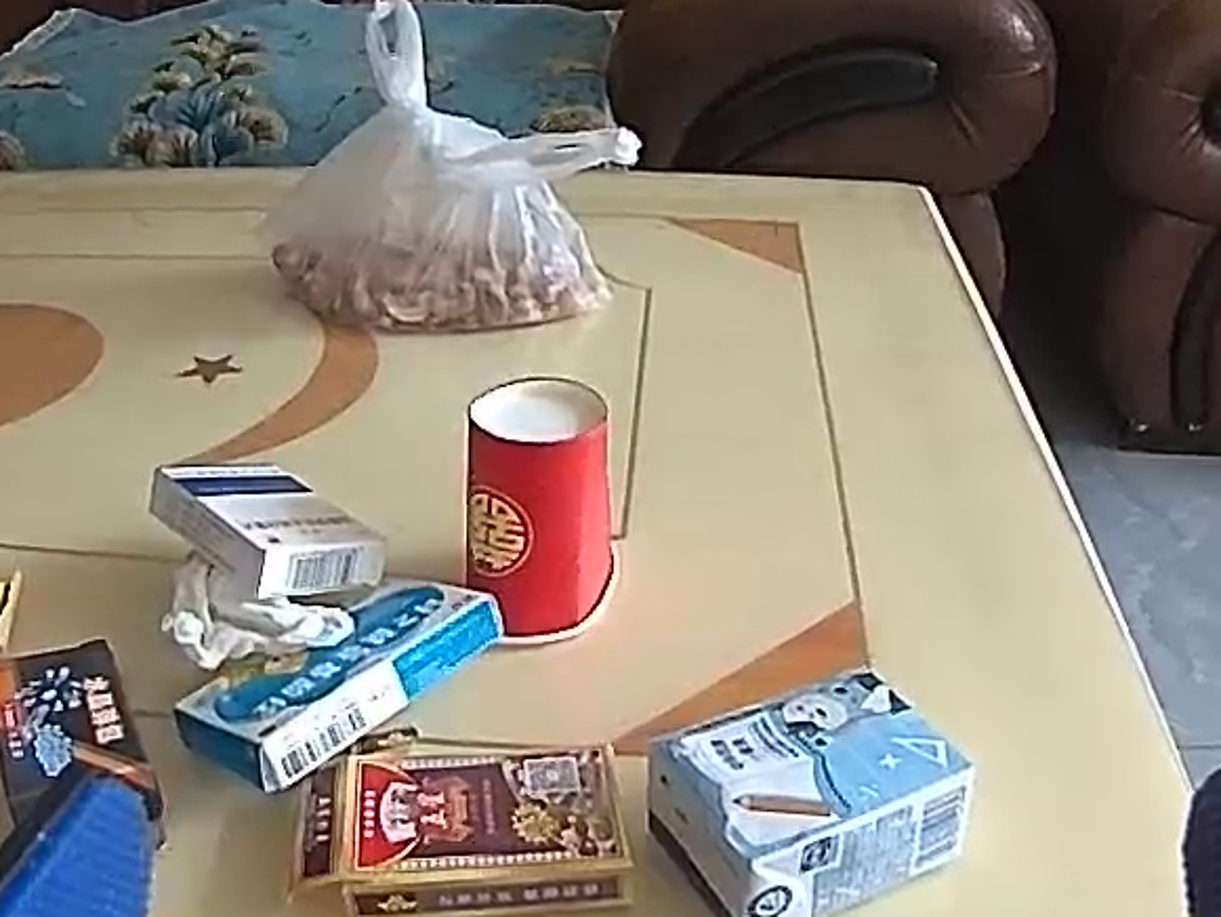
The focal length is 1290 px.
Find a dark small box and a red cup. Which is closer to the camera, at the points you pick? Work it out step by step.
Dark small box: pixel (51, 703), depth ~ 41.1 cm
Red cup: pixel (543, 552), depth ~ 48.9 cm
Compare the depths: 41.1 < 48.9
Closer: dark small box
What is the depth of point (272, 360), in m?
0.72
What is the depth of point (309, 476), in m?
0.61
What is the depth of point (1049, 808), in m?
0.42
